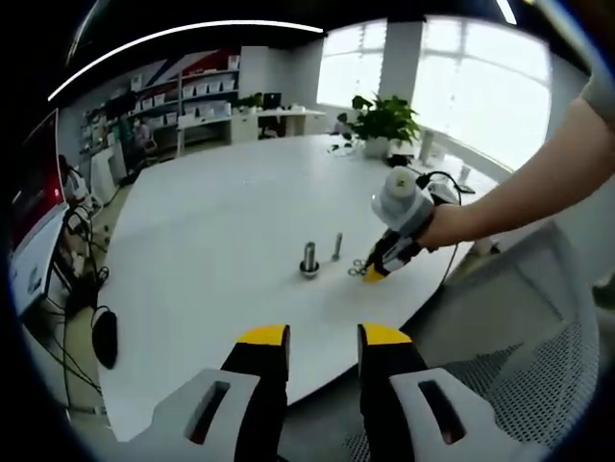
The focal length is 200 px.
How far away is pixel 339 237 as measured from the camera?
1.199 feet

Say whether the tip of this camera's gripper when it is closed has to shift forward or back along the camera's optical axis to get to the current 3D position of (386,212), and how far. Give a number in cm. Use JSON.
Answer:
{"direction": "forward", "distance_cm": 12.7}

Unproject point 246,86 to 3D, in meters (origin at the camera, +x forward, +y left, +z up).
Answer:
(3.858, 1.847, 3.723)

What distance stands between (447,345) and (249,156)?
975 mm

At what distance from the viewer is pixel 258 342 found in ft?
0.28

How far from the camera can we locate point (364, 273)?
37.3 cm

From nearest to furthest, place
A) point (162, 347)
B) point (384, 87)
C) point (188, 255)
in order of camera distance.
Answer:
point (162, 347), point (188, 255), point (384, 87)

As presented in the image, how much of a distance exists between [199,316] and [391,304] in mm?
321

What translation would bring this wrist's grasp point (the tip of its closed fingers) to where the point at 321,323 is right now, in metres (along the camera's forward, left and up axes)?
(0.163, -0.004, -0.083)

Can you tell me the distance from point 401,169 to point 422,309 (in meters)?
0.24

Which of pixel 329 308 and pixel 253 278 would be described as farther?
pixel 253 278

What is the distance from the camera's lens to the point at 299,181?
66.5cm

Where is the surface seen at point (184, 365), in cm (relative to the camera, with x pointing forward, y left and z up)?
(19.9, 19.4, -18.6)

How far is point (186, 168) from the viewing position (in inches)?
29.03

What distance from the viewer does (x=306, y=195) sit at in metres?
0.59

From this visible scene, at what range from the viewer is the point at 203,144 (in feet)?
12.31

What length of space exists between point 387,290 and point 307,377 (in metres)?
0.21

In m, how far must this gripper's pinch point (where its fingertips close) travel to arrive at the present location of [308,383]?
0.17

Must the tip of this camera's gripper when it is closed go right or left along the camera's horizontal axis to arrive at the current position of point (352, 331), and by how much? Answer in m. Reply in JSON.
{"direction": "right", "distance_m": 0.051}

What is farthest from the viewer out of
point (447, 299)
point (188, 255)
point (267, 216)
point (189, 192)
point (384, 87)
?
point (384, 87)

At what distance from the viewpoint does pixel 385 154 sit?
3.251 ft

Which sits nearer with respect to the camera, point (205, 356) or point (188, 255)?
point (205, 356)

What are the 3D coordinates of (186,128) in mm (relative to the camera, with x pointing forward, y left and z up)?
(3737, 3300, 2634)

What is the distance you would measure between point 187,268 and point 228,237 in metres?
0.12

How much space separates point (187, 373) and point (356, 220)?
482mm

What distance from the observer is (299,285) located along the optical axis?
34.1 centimetres

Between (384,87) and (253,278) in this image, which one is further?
(384,87)
